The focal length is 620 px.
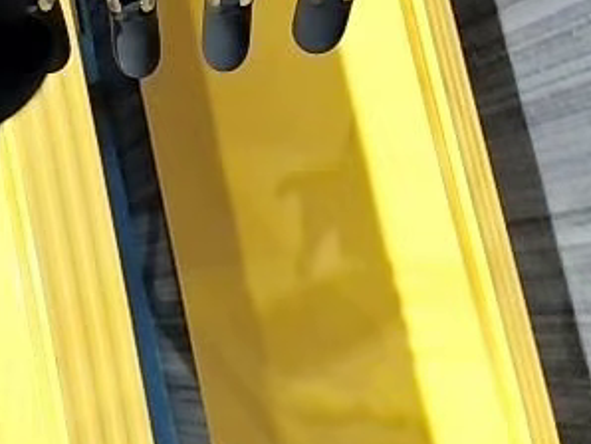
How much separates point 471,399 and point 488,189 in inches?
5.60

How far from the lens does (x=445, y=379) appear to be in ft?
1.557

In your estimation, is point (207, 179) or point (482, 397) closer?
point (482, 397)

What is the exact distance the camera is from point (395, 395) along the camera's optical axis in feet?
1.707

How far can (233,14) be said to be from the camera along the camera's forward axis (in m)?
0.166

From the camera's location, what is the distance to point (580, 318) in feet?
1.872

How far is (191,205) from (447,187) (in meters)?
0.368

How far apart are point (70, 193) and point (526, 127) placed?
1.468 feet

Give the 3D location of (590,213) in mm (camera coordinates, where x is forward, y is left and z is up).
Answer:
(545, -230, 9)

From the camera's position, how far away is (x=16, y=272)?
0.687 feet

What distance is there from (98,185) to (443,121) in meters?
0.269

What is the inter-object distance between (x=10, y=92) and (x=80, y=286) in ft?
0.549

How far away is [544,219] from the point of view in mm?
571

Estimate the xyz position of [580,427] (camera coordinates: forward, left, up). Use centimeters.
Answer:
(59.1, -23.4, -17.0)

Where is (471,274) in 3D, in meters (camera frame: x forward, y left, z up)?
(0.433, -0.110, -0.032)

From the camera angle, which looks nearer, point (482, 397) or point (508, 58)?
point (482, 397)

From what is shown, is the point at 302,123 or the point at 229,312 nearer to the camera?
the point at 302,123

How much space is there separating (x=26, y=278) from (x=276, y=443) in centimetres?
51.3

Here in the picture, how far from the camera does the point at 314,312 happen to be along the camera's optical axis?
0.576 meters

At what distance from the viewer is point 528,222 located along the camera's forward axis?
0.580 m

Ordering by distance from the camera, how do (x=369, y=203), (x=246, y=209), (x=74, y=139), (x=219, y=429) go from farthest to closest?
1. (x=219, y=429)
2. (x=246, y=209)
3. (x=369, y=203)
4. (x=74, y=139)

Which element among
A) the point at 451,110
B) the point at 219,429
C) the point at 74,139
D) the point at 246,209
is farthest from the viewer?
the point at 219,429

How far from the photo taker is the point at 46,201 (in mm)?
207
